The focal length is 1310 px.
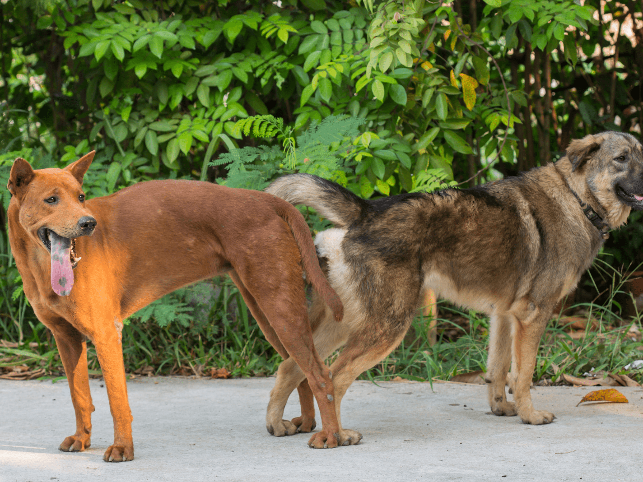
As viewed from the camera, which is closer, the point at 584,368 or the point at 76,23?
the point at 584,368

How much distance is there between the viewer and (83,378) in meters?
6.73

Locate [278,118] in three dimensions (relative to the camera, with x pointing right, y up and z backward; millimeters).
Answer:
(-353, 1006, -10711)

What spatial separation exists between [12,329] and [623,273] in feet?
21.7

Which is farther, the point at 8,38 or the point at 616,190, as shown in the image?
the point at 8,38

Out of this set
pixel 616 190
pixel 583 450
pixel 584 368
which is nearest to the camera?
pixel 583 450

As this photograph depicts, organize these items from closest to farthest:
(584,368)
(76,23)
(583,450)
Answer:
(583,450)
(584,368)
(76,23)

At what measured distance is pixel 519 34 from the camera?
1410 centimetres

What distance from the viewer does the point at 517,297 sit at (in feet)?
27.0

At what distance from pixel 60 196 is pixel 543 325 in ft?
11.2

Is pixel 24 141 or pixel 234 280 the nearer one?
pixel 234 280

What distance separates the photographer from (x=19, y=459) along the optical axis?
6217 mm

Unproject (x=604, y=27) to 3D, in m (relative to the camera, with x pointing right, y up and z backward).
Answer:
(3.19, 2.41, -14.76)

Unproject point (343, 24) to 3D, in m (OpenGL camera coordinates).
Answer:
(0.18, 1.74, -10.54)

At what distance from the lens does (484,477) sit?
5.50 meters

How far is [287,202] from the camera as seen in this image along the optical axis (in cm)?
728

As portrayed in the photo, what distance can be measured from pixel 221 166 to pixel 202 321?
1.99m

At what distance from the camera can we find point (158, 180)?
7.17 meters

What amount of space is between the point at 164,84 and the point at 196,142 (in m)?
0.58

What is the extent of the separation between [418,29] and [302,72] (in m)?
1.70

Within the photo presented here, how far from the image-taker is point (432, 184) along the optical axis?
10.1m

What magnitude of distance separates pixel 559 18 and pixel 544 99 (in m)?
5.82

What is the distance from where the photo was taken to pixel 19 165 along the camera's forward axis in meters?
5.82
